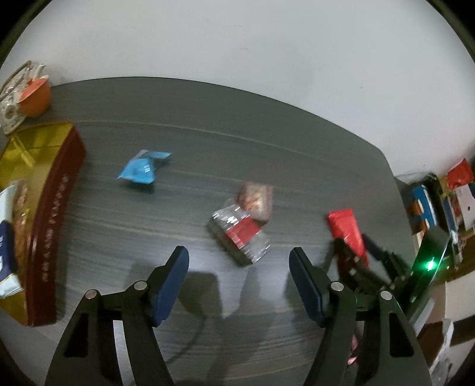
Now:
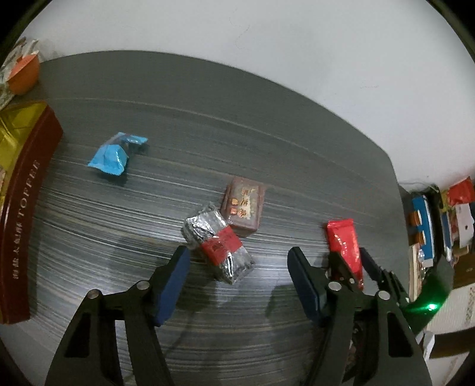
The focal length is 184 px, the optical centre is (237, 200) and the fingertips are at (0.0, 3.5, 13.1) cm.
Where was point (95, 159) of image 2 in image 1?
[125, 172]
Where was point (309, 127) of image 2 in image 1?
[307, 135]
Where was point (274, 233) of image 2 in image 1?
[283, 226]
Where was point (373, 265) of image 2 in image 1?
[376, 246]
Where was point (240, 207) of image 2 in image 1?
[253, 203]
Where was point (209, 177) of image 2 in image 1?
[224, 183]
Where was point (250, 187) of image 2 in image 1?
[260, 187]
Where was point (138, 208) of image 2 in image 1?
[166, 212]
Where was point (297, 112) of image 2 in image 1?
[295, 123]
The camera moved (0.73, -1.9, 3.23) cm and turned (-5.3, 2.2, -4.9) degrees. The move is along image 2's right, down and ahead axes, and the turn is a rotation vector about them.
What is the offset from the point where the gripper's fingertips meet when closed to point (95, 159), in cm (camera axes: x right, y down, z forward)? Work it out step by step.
Match in image 1: (125, 172)
Lens distortion: too large to triangulate
Depth by eye ≈ 12.7 cm
Right of the camera ≈ -13.0 cm
Down from the camera ≈ -3.7 cm
From the fingertips = (right, down, depth) - fingertips = (-13.0, -3.7, 12.7) - (0.0, 3.5, 13.1) = (-13.0, -7.2, -0.4) cm
Would closing now pinch that exact spot? no
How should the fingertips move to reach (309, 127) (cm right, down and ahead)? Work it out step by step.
Match in image 1: (307, 135)
Lens distortion: too large to triangulate
Depth by eye ≈ 27.4 cm
Right of the camera ≈ 12.0 cm
Down from the camera ≈ -12.2 cm
From the fingertips = (right, down, depth) - fingertips = (12.0, -12.2, 27.4) - (0.0, 3.5, 13.1) = (12.0, -15.7, 14.3) cm
Would closing now pinch that exact spot? no
